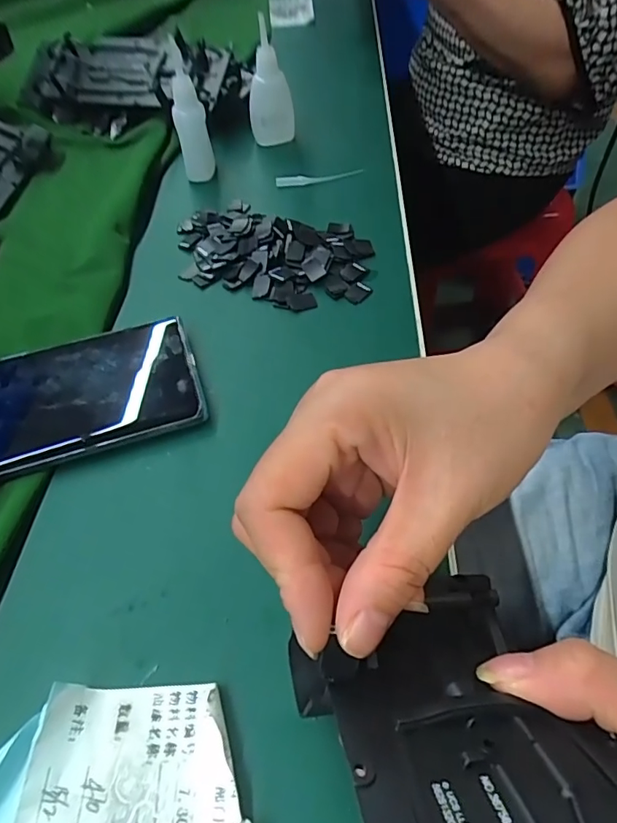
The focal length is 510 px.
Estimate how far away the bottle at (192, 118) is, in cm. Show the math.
Endpoints: (172, 37), (202, 182)
Real size ≈ 10.6 cm
Apparent size = √((202 − 172)² + (182 − 37)²) = 148 px
Distance from the camera = focal length × real size / apparent size = 510 × 10.6 / 148 = 36.5 cm
